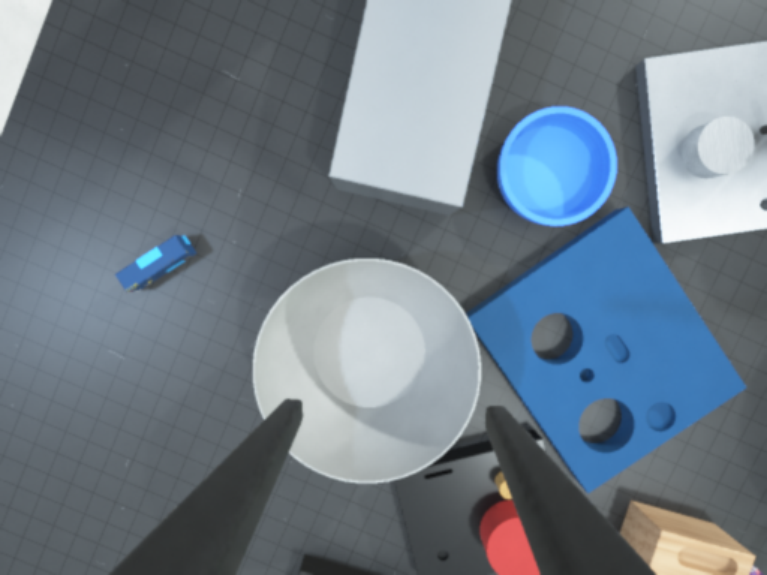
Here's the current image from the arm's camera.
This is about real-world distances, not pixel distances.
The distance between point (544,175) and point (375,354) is 19 centimeters.
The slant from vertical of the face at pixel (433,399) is 33 deg.
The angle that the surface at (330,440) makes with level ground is 64 deg.
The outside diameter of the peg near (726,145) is 4 centimeters.
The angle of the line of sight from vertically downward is 4 deg.
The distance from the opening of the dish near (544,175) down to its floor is 2 centimeters.
